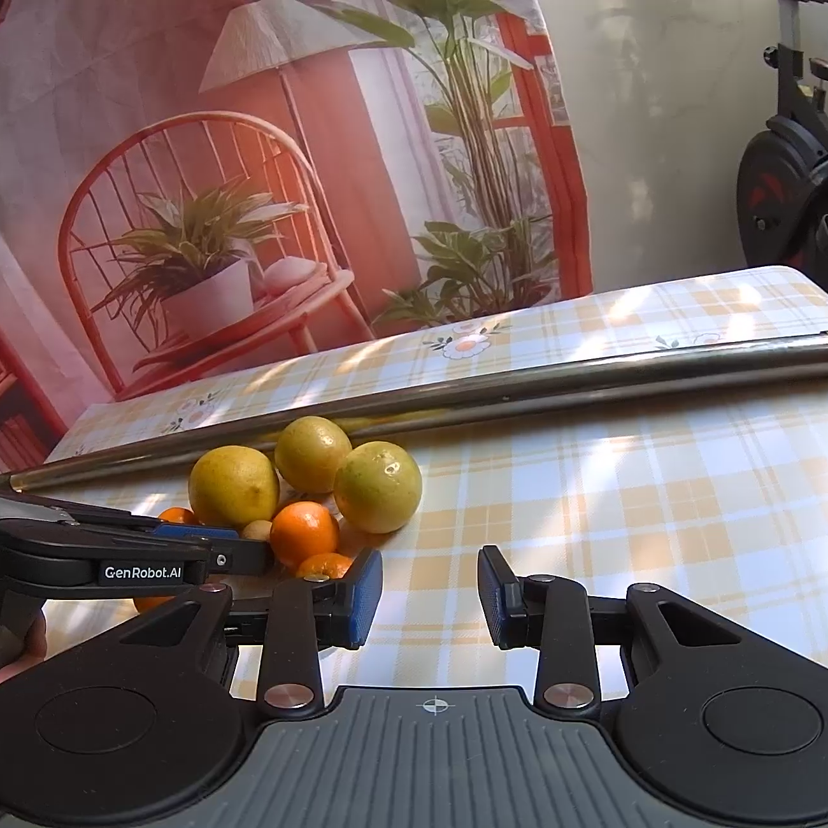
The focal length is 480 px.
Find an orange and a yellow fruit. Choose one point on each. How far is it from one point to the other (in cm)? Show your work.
Orange: pixel (304, 530), depth ~ 23.3 cm
Yellow fruit: pixel (379, 484), depth ~ 23.5 cm
Gap across the image ~ 4.5 cm
Depth gap = 23.5 - 23.3 = 0.2 cm
Distance = sqrt(gap across the image**2 + depth gap**2) = sqrt(4.5**2 + 0.2**2) = 4.5 cm
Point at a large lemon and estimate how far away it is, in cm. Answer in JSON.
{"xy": [234, 484], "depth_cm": 25.8}
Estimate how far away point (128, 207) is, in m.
0.51
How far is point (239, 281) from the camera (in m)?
0.64
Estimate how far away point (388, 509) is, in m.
0.24
